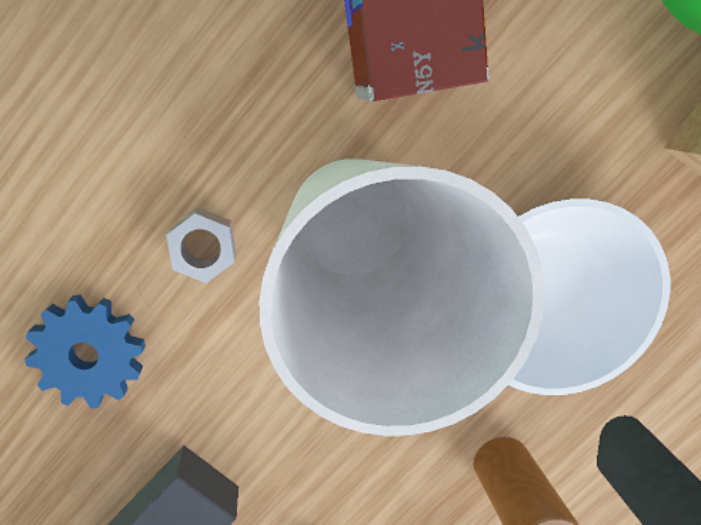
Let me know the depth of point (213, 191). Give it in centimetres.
around 26.7 cm
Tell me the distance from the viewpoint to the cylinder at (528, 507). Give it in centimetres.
around 26.6 cm
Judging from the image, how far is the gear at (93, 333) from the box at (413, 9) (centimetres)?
around 18.1 cm
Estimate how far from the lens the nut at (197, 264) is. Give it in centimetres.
around 26.5 cm
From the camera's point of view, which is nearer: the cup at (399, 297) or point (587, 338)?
the cup at (399, 297)
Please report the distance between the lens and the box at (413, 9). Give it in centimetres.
around 21.7 cm
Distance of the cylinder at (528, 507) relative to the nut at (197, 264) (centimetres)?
around 16.6 cm
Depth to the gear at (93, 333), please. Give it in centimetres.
around 26.9 cm
